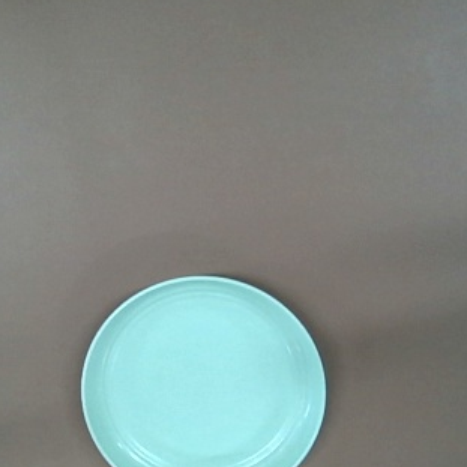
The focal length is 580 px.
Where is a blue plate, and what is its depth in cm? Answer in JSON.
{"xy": [204, 385], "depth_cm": 49.0}
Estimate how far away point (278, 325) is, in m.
0.47
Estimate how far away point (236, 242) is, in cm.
46.5
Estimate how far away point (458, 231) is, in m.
0.45
